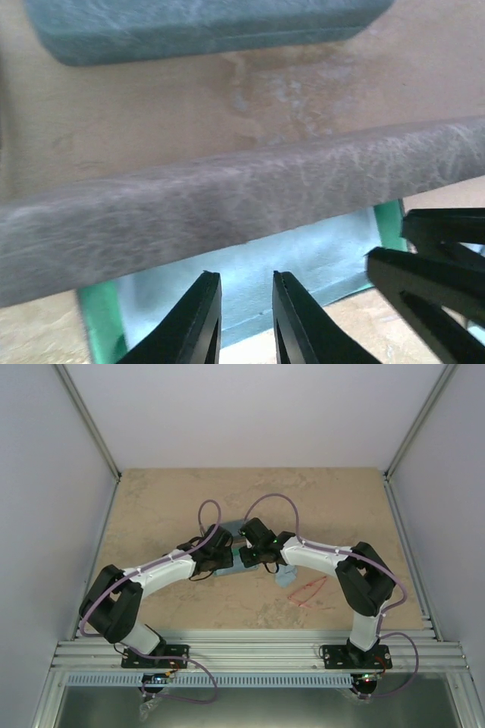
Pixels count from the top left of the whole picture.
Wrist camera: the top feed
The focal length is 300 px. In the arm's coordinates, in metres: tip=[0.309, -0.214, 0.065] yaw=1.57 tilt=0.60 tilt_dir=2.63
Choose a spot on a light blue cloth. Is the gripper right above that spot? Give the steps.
Light blue cloth: at (288, 254)
Going straight down, the gripper lands at: (215, 260)
Error right in the picture ≈ 0.038 m
Error up in the picture ≈ 0.000 m
Picture right, in the arm's axes = (cos(yaw), sin(yaw)) = (cos(1.57), sin(1.57)) = (0.001, 1.000)
Picture up, in the arm's axes = (-sin(yaw), cos(yaw)) = (-1.000, 0.001)
Move = error right · picture right + error up · picture up = 0.038 · (0.001, 1.000) + 0.000 · (-1.000, 0.001) = (0.000, 0.038) m
New position = tip + move = (0.309, -0.214) + (0.000, 0.038) = (0.309, -0.176) m
Distance to move = √(0.000² + 0.038²) = 0.038 m
Lined up (within 0.02 m)? 0.038 ≥ 0.02, so no
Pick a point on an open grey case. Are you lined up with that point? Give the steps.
Open grey case: at (228, 201)
Going straight down, the gripper lands at: (215, 260)
Error right in the picture ≈ -0.014 m (as if seen from straight overhead; perspective puts the point's pixel right of the landing spot)
Error up in the picture ≈ 0.028 m
Picture right, in the arm's axes = (cos(yaw), sin(yaw)) = (cos(1.57), sin(1.57)) = (0.001, 1.000)
Picture up, in the arm's axes = (-sin(yaw), cos(yaw)) = (-1.000, 0.001)
Move = error right · picture right + error up · picture up = -0.014 · (0.001, 1.000) + 0.028 · (-1.000, 0.001) = (-0.028, -0.014) m
New position = tip + move = (0.309, -0.214) + (-0.028, -0.014) = (0.281, -0.228) m
Distance to move = √((-0.028)² + (-0.014)²) = 0.031 m
Lined up (within 0.02 m)? 0.031 ≥ 0.02, so no
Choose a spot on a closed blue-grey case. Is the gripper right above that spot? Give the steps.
Closed blue-grey case: at (205, 26)
Going straight down, the gripper lands at: (215, 260)
Error right in the picture ≈ -0.010 m
Error up in the picture ≈ 0.098 m
Picture right, in the arm's axes = (cos(yaw), sin(yaw)) = (cos(1.57), sin(1.57)) = (0.001, 1.000)
Picture up, in the arm's axes = (-sin(yaw), cos(yaw)) = (-1.000, 0.001)
Move = error right · picture right + error up · picture up = -0.010 · (0.001, 1.000) + 0.098 · (-1.000, 0.001) = (-0.098, -0.010) m
New position = tip + move = (0.309, -0.214) + (-0.098, -0.010) = (0.211, -0.224) m
Distance to move = √((-0.098)² + (-0.010)²) = 0.099 m
Lined up (within 0.02 m)? 0.099 ≥ 0.02, so no
